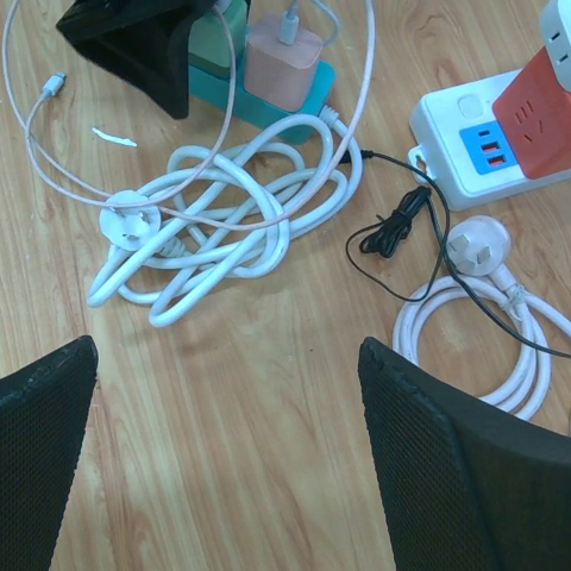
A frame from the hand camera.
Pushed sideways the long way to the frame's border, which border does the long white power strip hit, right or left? left
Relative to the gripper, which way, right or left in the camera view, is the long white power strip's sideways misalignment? right
